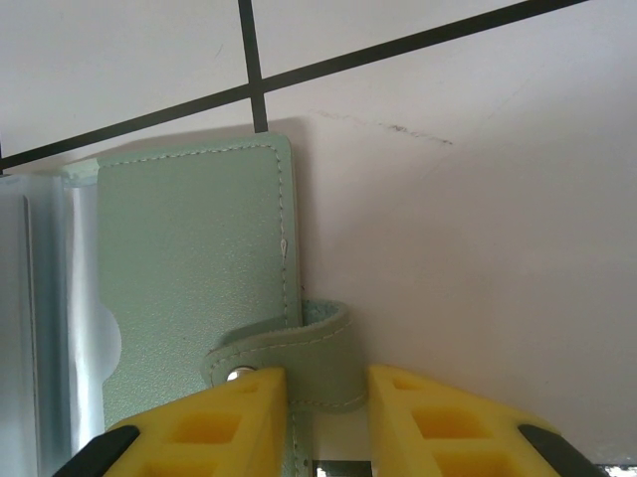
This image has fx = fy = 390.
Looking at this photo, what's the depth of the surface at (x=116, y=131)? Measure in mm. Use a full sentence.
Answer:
The surface at (x=116, y=131) has a depth from the camera of 119 mm.
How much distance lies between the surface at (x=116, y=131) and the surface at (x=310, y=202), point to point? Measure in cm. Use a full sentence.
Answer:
The 3D distance between the surface at (x=116, y=131) and the surface at (x=310, y=202) comes to 6.7 cm.
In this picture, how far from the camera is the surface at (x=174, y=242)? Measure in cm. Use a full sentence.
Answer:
From the lens, the surface at (x=174, y=242) is about 10.7 cm away.
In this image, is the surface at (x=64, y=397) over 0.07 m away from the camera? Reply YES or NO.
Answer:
YES.
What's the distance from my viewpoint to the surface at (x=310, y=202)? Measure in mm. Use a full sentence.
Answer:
Seen from the camera, the surface at (x=310, y=202) lies at a depth of 100 mm.
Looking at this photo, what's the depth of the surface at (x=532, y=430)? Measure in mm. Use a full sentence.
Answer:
In this image, the depth of the surface at (x=532, y=430) is roughly 61 mm.
